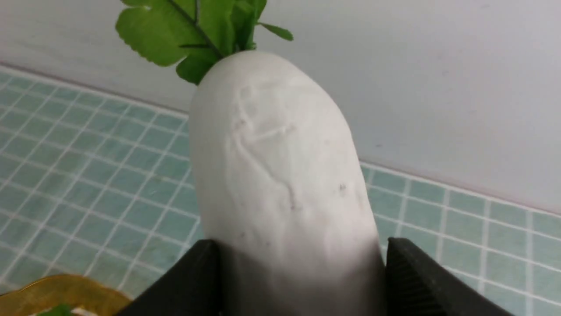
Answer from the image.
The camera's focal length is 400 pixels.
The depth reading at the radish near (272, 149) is 3.8 inches.
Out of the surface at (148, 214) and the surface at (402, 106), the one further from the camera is the surface at (148, 214).
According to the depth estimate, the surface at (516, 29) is 12.5 inches from the camera.
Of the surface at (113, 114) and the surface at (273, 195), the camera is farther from the surface at (113, 114).
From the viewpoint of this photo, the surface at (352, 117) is 18.8 inches away.
